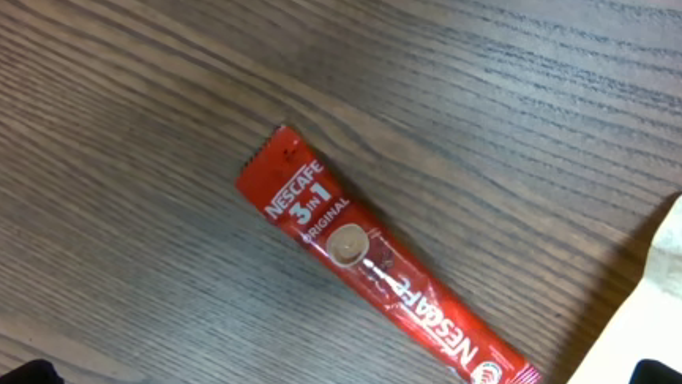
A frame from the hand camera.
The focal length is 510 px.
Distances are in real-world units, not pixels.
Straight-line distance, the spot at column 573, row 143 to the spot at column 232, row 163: 13.9 cm.
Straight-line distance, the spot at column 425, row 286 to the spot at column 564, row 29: 11.4 cm.
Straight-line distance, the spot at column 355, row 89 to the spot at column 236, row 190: 6.6 cm.
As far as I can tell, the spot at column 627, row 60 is 19.6 cm from the camera.
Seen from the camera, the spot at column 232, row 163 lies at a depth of 21.7 cm.
